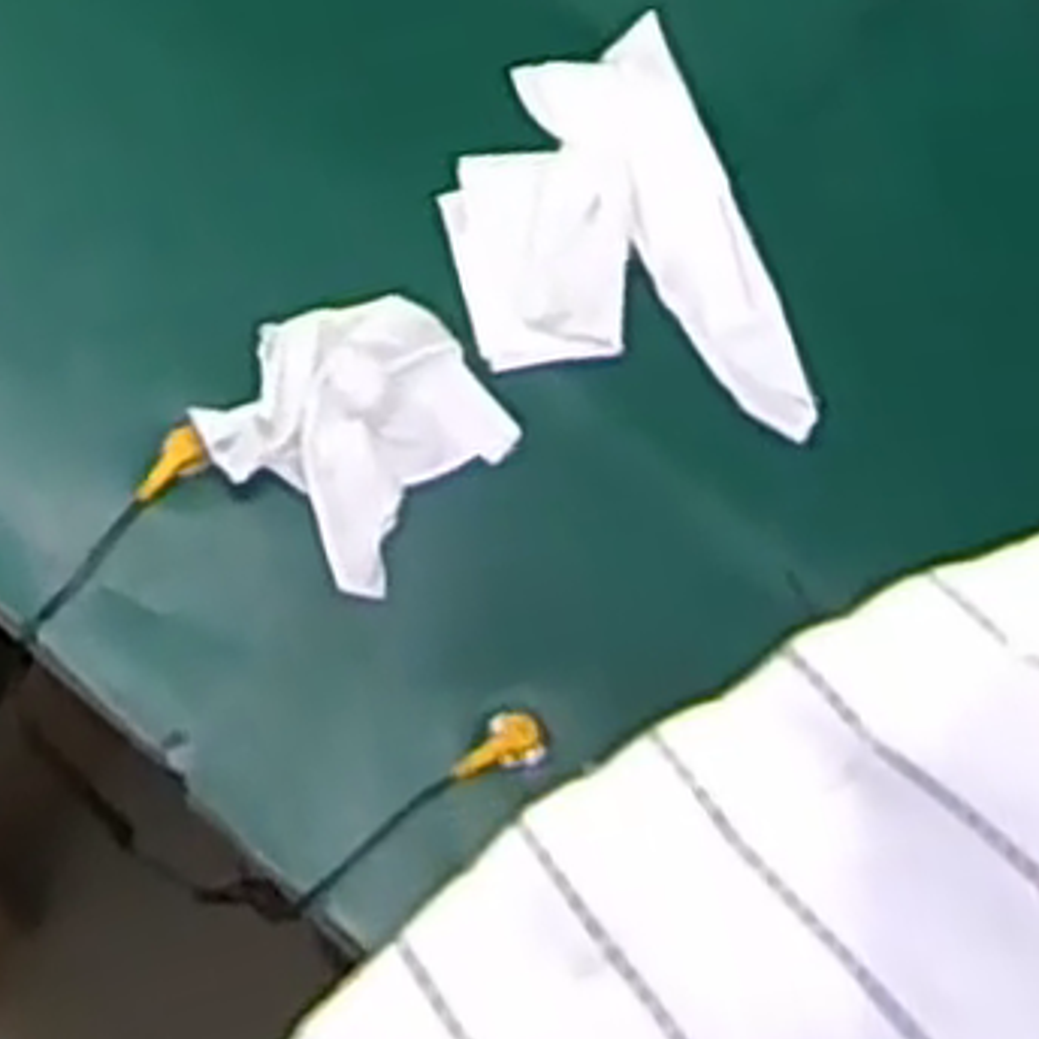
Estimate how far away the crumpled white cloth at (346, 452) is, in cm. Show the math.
Opposite edges: (189, 410), (384, 596)
Physical size ≈ 12.1 cm
Size in the image = √((384 - 189)² + (596 - 410)²) = 269 px
Focal length ≈ 2020 px
Distance = focal length · physical size / size in the image = 2020 · 12.1 / 269 = 90.9 cm
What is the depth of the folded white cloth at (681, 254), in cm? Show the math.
Opposite edges: (616, 38), (794, 443)
Physical size ≈ 21.0 cm
Size in the image = √((794 - 616)² + (443 - 38)²) = 442 px
Distance = focal length · physical size / size in the image = 2020 · 21.0 / 442 = 96.0 cm
